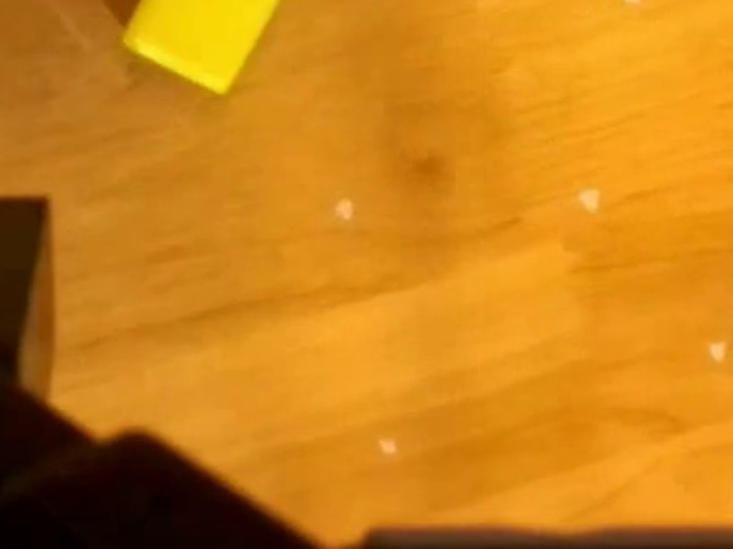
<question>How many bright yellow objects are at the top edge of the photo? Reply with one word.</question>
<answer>One</answer>
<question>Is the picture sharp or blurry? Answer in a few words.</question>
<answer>Somewhat blurry and soft</answer>
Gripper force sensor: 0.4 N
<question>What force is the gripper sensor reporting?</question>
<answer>The gripper force sensor reads 0.4 N.</answer>
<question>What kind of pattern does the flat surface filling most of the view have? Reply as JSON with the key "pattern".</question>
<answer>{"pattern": "wood grain"}</answer>
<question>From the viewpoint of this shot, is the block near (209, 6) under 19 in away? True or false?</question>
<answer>true</answer>
